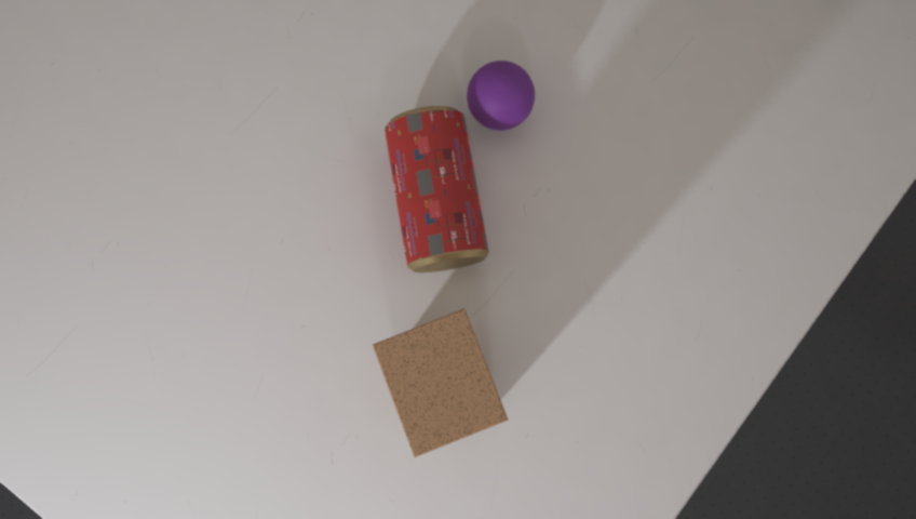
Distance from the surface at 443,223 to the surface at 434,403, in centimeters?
17
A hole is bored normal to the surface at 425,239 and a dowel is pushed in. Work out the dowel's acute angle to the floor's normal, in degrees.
27
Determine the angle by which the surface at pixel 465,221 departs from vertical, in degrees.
57
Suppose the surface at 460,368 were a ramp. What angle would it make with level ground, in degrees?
0
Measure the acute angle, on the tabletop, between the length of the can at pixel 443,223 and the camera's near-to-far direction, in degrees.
9
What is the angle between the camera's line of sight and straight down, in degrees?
8
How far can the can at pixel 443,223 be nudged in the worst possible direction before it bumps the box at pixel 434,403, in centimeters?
5
